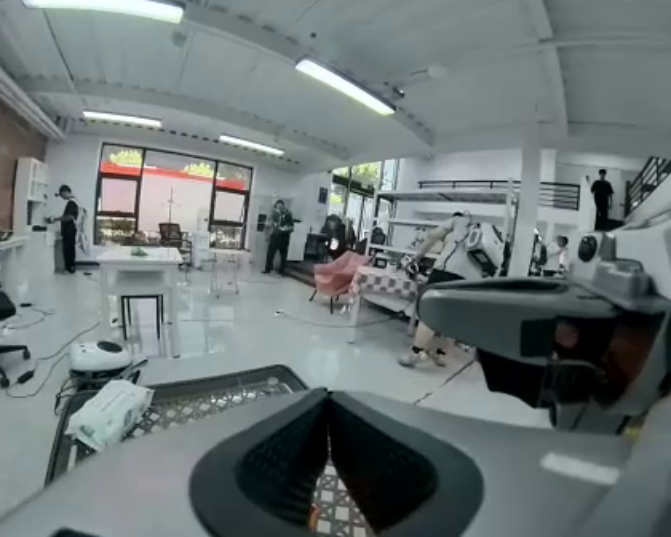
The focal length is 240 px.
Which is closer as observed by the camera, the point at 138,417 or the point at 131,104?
the point at 138,417

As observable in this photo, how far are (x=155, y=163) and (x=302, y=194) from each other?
10.597 ft

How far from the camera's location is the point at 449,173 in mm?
6658

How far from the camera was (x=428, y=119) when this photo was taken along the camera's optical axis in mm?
2879

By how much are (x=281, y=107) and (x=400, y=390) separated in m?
3.734

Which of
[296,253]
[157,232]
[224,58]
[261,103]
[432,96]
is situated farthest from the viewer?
[296,253]

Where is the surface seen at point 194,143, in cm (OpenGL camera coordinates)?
(-280.7, 255.0, -406.1)

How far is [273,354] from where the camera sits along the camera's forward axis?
2026 millimetres

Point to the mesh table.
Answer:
(206,397)

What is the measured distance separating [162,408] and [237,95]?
3630 millimetres

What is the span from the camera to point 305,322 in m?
2.854

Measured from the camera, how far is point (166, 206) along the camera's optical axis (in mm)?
4114

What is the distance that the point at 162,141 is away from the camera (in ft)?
12.111

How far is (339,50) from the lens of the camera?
182.4 centimetres

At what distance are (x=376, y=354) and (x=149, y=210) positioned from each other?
15.840 feet

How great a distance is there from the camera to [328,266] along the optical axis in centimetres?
356.8

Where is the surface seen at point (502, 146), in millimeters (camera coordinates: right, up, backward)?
(2171, 1573, -2606)

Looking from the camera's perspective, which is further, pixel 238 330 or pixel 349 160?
pixel 349 160
